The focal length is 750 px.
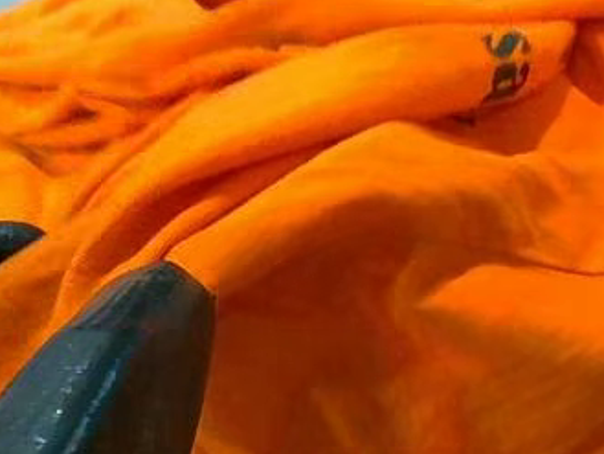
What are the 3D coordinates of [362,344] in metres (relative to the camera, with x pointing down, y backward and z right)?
(0.022, -0.135, 0.011)

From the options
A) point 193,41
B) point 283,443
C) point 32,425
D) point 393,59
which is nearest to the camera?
point 32,425

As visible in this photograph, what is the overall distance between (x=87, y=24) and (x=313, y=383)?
21.3 centimetres

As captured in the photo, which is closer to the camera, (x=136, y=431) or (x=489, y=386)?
(x=136, y=431)

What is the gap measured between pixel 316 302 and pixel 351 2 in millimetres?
133

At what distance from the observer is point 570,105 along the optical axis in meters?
0.213

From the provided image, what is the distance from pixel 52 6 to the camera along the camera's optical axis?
341 mm

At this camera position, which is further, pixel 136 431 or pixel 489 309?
pixel 489 309

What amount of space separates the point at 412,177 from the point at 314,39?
0.373 ft

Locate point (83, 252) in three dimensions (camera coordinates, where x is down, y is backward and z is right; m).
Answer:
(0.005, -0.135, -0.038)

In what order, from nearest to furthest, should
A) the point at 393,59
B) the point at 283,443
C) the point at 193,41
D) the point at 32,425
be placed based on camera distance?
the point at 32,425 → the point at 283,443 → the point at 393,59 → the point at 193,41

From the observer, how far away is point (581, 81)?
22.5 centimetres

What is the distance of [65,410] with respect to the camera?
0.220 ft

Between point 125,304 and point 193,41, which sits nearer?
point 125,304

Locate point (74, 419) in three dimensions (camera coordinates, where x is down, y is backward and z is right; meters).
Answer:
(0.017, -0.066, -0.020)

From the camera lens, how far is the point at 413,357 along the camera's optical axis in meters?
0.135

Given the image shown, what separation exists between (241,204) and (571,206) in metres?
0.073

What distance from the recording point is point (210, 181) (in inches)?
5.69

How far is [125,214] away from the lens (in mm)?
137

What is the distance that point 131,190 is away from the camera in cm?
13.8

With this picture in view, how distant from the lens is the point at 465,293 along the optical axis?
0.136m

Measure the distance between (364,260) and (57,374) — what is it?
0.234ft
